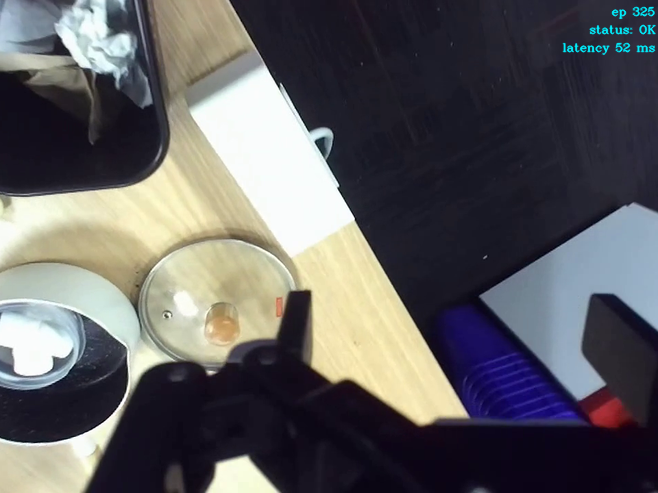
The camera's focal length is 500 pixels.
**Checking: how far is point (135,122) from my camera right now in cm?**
39.2 centimetres

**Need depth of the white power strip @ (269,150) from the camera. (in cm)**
45.4 centimetres

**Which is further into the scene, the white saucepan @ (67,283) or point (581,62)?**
point (581,62)

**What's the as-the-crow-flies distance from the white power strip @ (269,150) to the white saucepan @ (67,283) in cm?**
22.4 centimetres

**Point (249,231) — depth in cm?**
54.7 centimetres

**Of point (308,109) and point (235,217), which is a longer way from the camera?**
point (308,109)

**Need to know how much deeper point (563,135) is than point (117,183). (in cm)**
100.7 centimetres

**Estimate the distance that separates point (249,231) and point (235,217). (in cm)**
2.2 centimetres

